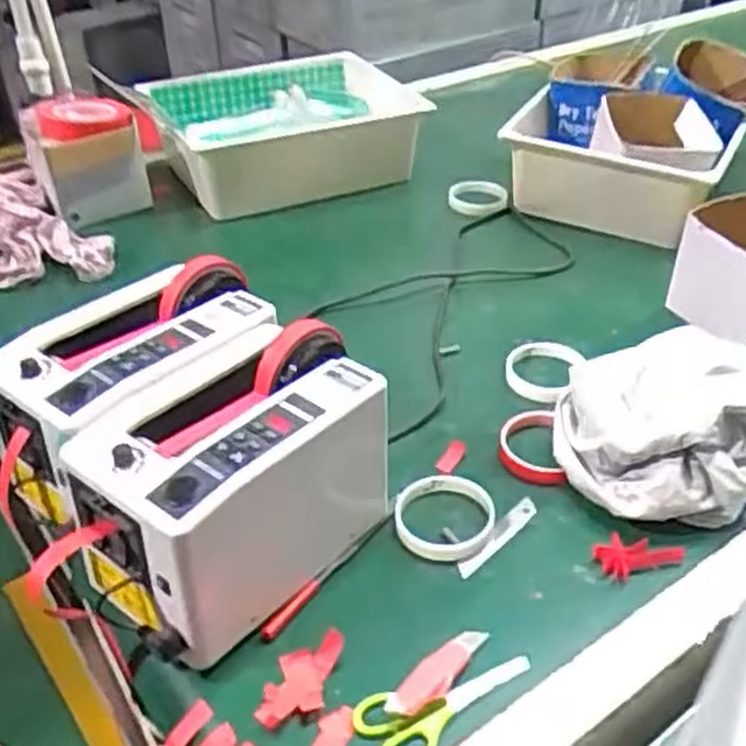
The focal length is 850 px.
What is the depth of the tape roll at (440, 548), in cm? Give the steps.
Edge pixels: (393, 518), (495, 518)
Real size ≈ 8.8 cm
Apparent size = 495 - 393 = 102 px
Distance from the camera = focal length × real size / apparent size = 850 × 8.8 / 102 = 73.3 cm
